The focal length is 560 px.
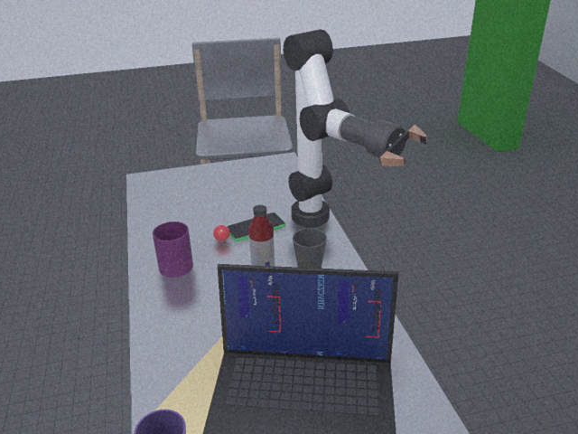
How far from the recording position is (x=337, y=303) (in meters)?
1.007

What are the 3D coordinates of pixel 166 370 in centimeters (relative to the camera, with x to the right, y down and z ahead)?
(-23.3, 29.2, 106.5)

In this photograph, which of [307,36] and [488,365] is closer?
[307,36]

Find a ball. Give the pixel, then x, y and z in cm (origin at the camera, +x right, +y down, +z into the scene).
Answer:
(221, 233), at (-16.9, 4.2, 140.2)

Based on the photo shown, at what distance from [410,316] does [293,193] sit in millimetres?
1028

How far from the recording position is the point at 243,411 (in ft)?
3.161

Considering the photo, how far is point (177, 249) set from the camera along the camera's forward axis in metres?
1.270

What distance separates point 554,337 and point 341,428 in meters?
1.521

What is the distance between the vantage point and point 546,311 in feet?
7.434

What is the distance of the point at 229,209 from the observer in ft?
5.129

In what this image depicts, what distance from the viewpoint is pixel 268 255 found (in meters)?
1.267

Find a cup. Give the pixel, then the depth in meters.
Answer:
(309, 253), 1.260 meters

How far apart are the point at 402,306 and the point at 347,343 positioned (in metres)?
1.321

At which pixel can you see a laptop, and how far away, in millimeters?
(304, 351), 1061 millimeters

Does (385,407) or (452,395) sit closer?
(385,407)

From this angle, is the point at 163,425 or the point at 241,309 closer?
the point at 163,425

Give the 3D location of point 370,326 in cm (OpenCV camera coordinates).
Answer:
(14.8, 19.9, 102.2)

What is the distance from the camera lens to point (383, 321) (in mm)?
1014

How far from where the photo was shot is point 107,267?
2.570m

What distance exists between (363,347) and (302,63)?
24.70 inches

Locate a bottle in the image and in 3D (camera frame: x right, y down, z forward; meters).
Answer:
[261,238], at (-0.061, 0.047, 1.236)
